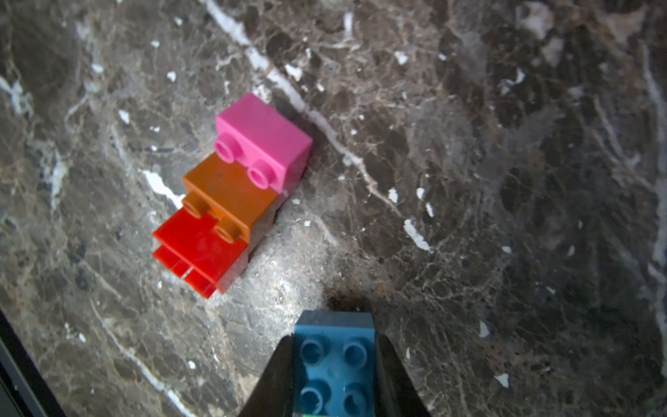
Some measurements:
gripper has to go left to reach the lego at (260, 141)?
Yes

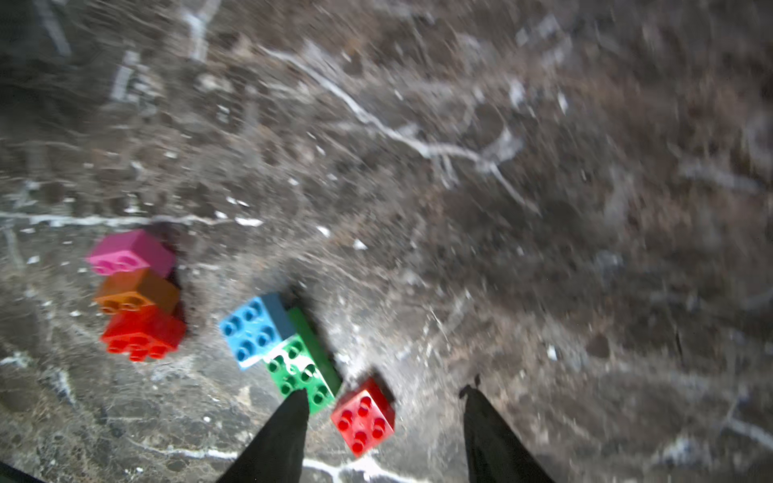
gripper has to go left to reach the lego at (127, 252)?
Yes

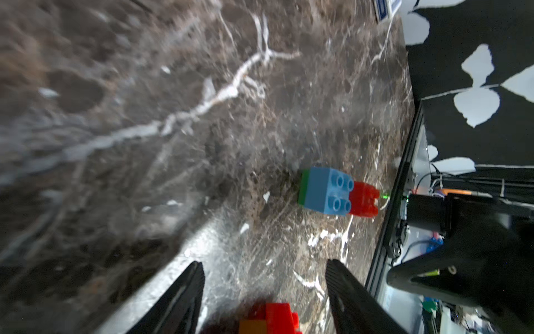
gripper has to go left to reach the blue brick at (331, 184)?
No

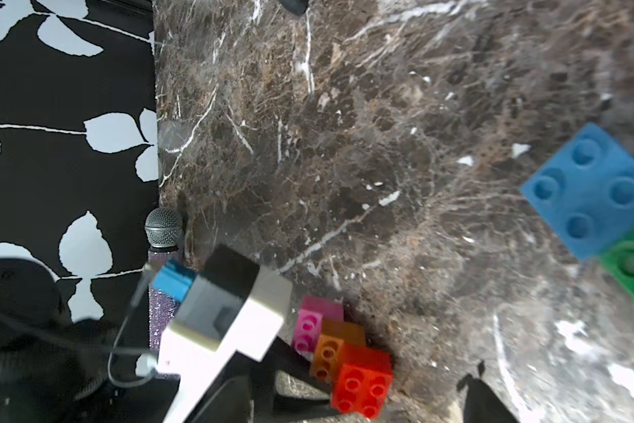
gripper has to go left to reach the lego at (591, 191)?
No

